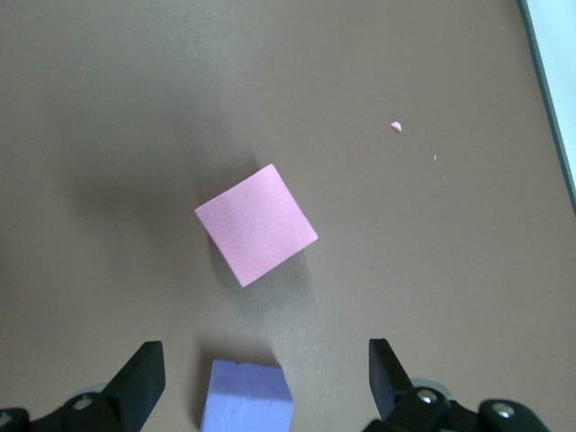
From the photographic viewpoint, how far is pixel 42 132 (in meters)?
0.267

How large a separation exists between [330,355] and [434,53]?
0.291 m

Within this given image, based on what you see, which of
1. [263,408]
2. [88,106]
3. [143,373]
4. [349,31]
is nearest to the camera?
[143,373]

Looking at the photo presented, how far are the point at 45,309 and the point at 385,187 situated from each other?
0.956ft

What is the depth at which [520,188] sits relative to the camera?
33.3 cm

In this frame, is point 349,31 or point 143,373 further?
point 349,31

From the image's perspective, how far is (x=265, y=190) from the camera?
0.759ft

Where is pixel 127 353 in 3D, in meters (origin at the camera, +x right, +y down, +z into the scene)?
(-0.127, 0.106, 0.270)

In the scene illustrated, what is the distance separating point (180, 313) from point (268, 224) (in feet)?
0.373

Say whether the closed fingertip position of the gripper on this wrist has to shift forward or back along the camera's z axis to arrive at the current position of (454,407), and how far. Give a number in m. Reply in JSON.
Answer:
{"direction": "back", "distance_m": 0.061}

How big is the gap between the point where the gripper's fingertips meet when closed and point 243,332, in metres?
0.130

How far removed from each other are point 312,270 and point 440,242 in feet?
0.400

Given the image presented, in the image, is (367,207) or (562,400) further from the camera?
(562,400)

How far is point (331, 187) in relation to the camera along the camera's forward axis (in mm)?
303

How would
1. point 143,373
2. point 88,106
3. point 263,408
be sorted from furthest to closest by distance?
point 88,106
point 263,408
point 143,373

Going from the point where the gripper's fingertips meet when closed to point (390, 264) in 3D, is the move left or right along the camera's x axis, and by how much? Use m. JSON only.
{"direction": "right", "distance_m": 0.100}

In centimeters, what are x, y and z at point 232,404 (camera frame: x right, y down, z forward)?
(-3.8, 12.4, 22.9)

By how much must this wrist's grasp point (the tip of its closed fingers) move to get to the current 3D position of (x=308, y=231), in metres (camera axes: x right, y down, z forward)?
(0.023, -0.050, 0.071)

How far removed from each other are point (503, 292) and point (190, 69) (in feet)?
1.133

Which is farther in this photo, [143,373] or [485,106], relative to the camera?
[485,106]

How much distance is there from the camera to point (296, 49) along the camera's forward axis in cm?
30.3

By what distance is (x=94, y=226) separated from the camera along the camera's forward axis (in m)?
0.270

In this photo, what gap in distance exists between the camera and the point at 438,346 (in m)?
0.312

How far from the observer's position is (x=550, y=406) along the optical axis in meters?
0.328

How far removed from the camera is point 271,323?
290mm

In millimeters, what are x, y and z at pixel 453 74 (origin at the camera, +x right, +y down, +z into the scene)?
(154, -135, 327)

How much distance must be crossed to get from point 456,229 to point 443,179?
0.048 m
